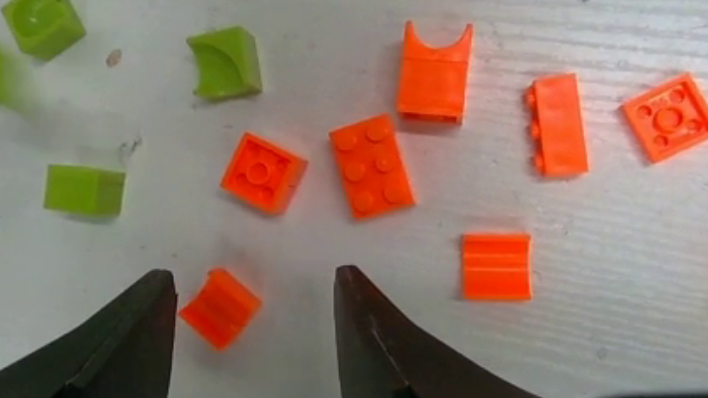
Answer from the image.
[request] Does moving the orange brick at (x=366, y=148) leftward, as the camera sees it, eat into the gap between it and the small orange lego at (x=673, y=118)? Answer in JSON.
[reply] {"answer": "no"}
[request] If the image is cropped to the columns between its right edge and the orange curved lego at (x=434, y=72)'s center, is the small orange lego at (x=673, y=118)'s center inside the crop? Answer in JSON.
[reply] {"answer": "yes"}
